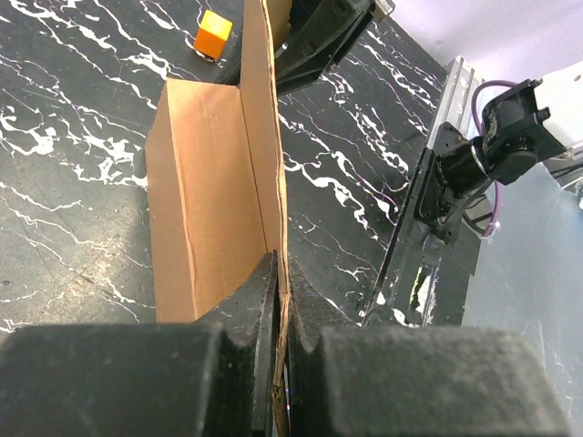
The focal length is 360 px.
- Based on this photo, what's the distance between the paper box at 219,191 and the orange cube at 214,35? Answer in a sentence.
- The estimated distance from the orange cube at 214,35 to the paper box at 219,191 is 9 inches.
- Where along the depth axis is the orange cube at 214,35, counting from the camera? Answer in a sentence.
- Seen from the camera, the orange cube at 214,35 lies at a depth of 14 inches.
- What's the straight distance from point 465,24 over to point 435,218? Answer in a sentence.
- The distance from point 465,24 to point 435,218 is 15 inches.
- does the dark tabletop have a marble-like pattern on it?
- yes, it does
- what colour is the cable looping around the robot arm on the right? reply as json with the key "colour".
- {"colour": "purple"}
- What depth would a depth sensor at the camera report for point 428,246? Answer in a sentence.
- The image puts point 428,246 at a depth of 17 inches.
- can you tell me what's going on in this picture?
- a wrist camera looks down past black gripper fingers at an open brown cardboard box on a dark marble-patterned table, with a small orange cube behind it and black robotic parts nearby.
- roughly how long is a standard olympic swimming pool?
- 50 metres
